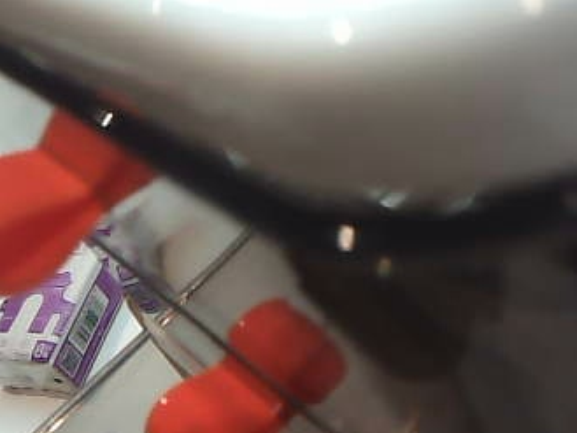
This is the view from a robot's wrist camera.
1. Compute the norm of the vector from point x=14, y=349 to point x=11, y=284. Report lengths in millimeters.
301 mm
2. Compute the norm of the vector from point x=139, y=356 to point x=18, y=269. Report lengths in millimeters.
301 mm
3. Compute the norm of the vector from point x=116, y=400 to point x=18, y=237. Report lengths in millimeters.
295 mm
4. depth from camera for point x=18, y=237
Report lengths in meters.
0.084 m
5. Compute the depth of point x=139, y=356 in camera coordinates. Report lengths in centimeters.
37.7 cm
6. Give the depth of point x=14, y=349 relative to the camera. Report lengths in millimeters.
366 mm
